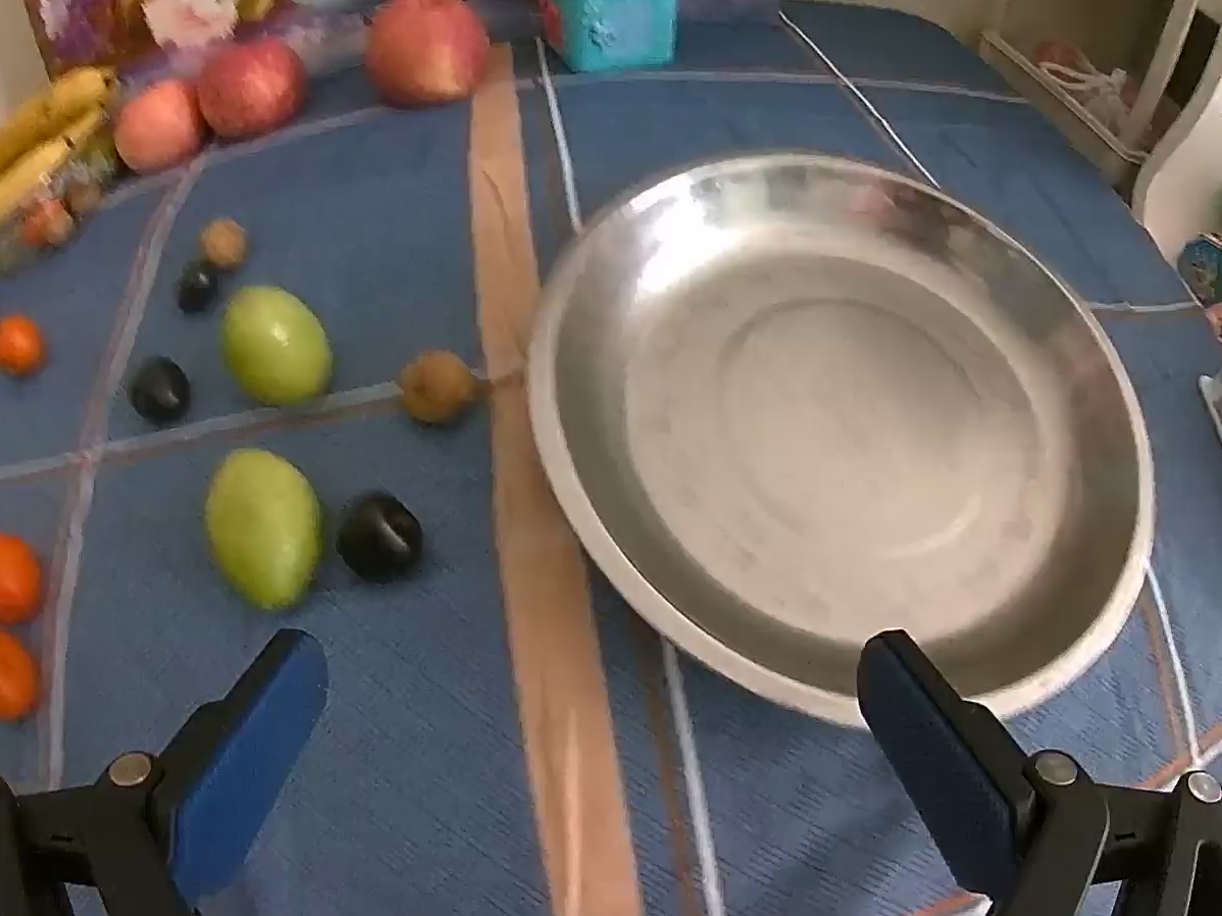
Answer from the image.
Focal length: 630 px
The small brown fruit measures 3 centimeters across.
The vector from the steel plate at pixel column 1091, row 388 to the dark plum at pixel column 378, row 535 has a length of 27 centimeters.
The segment joining the green mango at pixel column 262, row 525 and the small brown fruit at pixel column 437, row 388 has a length of 7 centimeters.
As for the green mango and the small brown fruit, the farther away is the small brown fruit.
